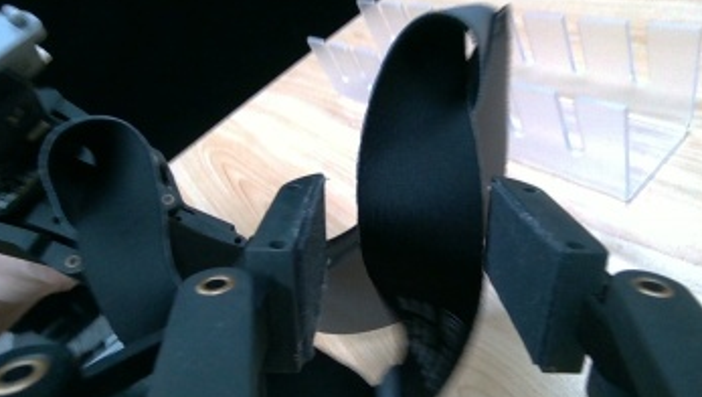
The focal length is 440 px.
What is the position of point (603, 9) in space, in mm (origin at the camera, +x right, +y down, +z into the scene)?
(216, -162, 363)

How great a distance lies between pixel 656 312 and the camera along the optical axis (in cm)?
6.1

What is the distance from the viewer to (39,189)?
0.554 feet

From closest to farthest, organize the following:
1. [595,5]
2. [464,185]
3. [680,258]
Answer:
[464,185]
[680,258]
[595,5]

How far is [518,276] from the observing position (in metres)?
0.086

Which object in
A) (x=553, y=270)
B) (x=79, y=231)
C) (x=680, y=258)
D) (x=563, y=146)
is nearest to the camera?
(x=553, y=270)

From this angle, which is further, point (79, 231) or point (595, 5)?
point (595, 5)

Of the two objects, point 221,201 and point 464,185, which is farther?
point 221,201

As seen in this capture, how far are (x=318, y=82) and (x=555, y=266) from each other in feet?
1.468

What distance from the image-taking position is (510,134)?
0.273 metres

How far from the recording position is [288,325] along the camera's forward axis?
0.079m

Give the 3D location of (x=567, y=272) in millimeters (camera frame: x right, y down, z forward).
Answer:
(36, 12, 71)

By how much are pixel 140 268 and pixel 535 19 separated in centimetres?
27.5

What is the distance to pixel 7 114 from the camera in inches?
6.73

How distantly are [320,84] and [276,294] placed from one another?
432mm

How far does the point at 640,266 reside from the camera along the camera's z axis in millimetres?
211

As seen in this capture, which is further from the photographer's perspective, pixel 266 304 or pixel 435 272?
pixel 435 272

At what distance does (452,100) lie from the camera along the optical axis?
10.9 cm

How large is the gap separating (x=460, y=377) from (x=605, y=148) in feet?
0.452

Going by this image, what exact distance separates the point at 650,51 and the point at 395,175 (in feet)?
0.655

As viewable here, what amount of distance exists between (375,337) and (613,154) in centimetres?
16.0

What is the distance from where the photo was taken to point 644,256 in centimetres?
21.3

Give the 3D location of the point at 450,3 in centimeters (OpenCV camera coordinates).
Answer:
(11.1, -21.9, 48.5)
